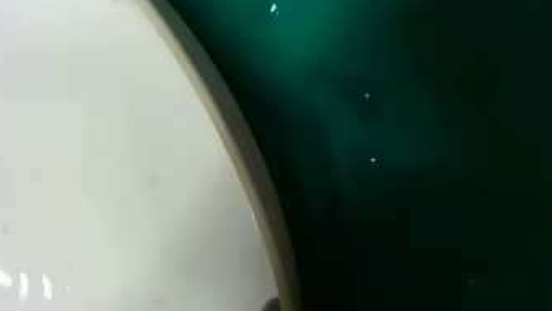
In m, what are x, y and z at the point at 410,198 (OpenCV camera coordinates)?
(0.022, 0.007, 0.087)

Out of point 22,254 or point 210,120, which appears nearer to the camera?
point 210,120

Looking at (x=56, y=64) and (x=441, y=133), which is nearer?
(x=441, y=133)

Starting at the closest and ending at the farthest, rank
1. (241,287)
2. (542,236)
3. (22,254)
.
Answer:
(542,236)
(241,287)
(22,254)

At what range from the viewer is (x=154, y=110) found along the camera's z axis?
0.325 ft

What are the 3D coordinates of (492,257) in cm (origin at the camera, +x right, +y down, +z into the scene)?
(3.5, 1.6, 8.4)

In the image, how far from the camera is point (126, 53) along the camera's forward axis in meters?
0.099

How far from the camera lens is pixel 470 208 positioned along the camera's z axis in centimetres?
8.3

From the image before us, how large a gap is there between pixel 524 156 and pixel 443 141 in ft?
0.040

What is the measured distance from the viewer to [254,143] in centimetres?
9.4

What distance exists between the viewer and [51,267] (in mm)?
121

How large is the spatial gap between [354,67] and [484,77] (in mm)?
20

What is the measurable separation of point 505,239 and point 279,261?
0.037 meters

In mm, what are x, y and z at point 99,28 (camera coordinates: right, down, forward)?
(-33, -24, 100)

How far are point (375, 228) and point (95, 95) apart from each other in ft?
0.192

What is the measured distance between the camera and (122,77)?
3.95 inches

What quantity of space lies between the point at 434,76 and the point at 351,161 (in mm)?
20

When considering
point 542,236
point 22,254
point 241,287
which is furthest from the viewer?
point 22,254

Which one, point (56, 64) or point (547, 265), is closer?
point (547, 265)

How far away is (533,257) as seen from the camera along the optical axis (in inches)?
3.20

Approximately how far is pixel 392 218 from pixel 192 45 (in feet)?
0.149

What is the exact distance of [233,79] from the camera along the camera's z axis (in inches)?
3.65

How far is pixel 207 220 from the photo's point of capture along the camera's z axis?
0.100 m
